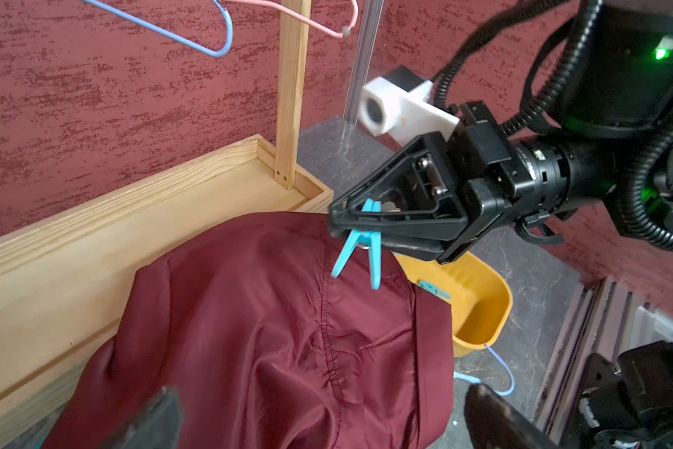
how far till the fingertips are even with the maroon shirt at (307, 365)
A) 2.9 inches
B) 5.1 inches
B
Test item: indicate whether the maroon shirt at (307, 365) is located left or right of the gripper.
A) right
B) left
B
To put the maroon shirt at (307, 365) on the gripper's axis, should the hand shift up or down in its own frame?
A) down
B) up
A
